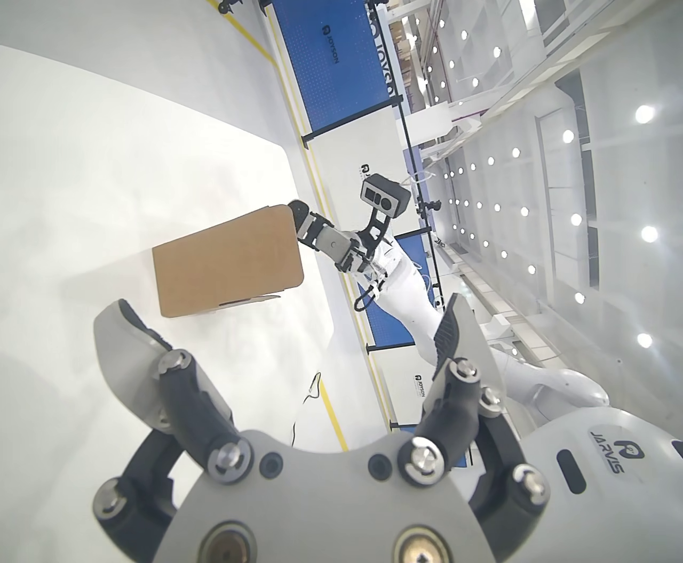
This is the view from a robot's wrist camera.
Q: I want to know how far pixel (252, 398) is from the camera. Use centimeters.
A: About 40.5 centimeters.
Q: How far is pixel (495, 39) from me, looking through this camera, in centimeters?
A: It's about 409.8 centimeters away.
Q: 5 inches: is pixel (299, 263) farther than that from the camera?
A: yes
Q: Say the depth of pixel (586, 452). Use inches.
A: Pixel (586, 452) sits about 12.5 inches away.
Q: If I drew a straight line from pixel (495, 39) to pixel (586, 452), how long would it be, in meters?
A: Just about 6.515 meters.
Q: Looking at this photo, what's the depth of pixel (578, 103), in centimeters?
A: The camera is 348.1 centimeters from pixel (578, 103).
